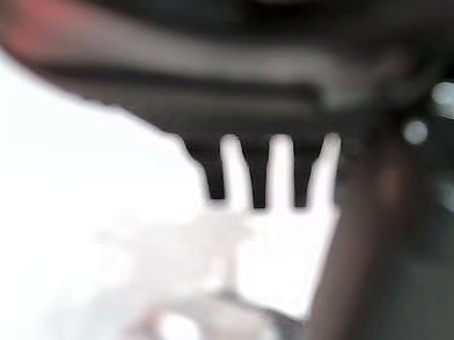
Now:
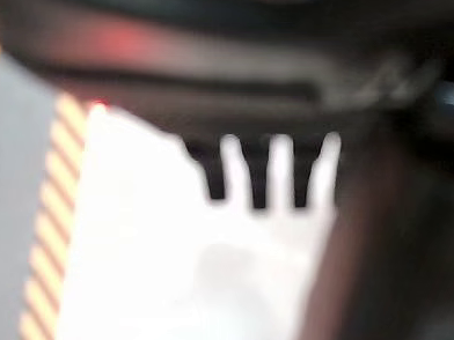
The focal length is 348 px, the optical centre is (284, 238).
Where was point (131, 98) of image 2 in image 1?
on the gripper
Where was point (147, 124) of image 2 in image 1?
on the gripper
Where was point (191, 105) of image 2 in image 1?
on the gripper
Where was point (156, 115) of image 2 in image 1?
on the gripper
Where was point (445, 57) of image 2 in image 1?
on the gripper
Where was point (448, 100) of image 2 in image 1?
on the gripper
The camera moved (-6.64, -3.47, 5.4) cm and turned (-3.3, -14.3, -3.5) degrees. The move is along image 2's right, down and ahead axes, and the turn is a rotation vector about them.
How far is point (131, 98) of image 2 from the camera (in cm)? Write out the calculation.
In image 1: it moves with the camera, so can't triangulate
Estimated depth ~ 5.7 cm
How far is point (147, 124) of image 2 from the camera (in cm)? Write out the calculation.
In image 1: it moves with the camera, so can't triangulate
Estimated depth ~ 6.7 cm
